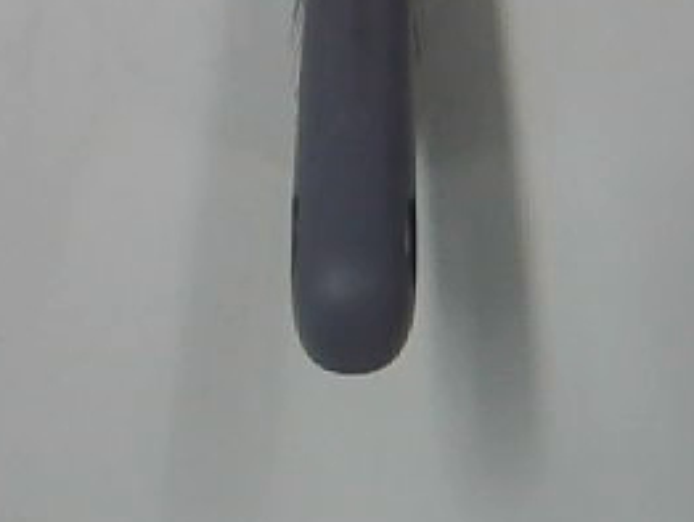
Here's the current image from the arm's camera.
Find the distance between the point @ (353,72) and the camera. (in m)
0.301 m.
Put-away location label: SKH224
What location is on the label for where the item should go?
The label gives the location as SKH224.
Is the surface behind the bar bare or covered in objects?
Bare, apart from shadows
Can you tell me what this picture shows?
A dark purplish-grey bar with a rounded end reaches in from the top of the picture, in front of a plain pale surface with soft shadows.
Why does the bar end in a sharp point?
It doesn't; its end is rounded.
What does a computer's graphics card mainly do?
It produces the images that are shown on the screen.
